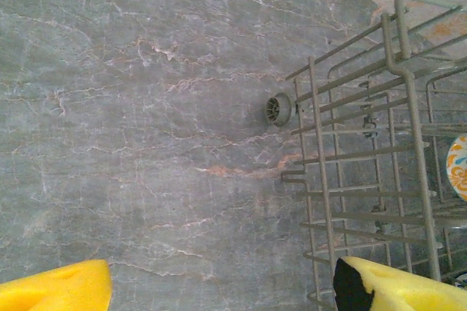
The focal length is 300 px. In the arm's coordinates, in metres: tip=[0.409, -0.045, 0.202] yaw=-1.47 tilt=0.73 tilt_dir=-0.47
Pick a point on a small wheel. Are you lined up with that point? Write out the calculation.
Small wheel: at (279, 107)
Where the gripper would land, going straight down: (128, 230)
Error right in the image ≈ 0.134 m
Error up in the image ≈ 0.116 m
Image right, in the arm's axes = (cos(yaw), sin(yaw)) = (cos(-1.47), sin(-1.47)) = (0.101, -0.995)
Image up, in the arm's axes = (-sin(yaw), cos(yaw)) = (0.995, 0.101)
Move = error right * image right + error up * image up = 0.134 * (0.101, -0.995) + 0.116 * (0.995, 0.101) = (0.129, -0.122) m
Goal = tip + move = (0.409, -0.045) + (0.129, -0.122) = (0.538, -0.167) m
Distance to move = sqrt(0.129^2 + (-0.122)^2) = 0.178 m
Lined up (within 0.02 m)? 0.178 >= 0.02, so no
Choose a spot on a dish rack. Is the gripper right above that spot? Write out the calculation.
Dish rack: at (370, 180)
Where the gripper would land, going straight down: (128, 230)
Error right in the image ≈ 0.297 m
Error up in the image ≈ 0.051 m
Image right, in the arm's axes = (cos(yaw), sin(yaw)) = (cos(-1.47), sin(-1.47)) = (0.101, -0.995)
Image up, in the arm's axes = (-sin(yaw), cos(yaw)) = (0.995, 0.101)
Move = error right * image right + error up * image up = 0.297 * (0.101, -0.995) + 0.051 * (0.995, 0.101) = (0.081, -0.290) m
Goal = tip + move = (0.409, -0.045) + (0.081, -0.290) = (0.490, -0.335) m
Distance to move = sqrt(0.081^2 + (-0.290)^2) = 0.301 m
Lined up (within 0.02 m)? 0.301 >= 0.02, so no
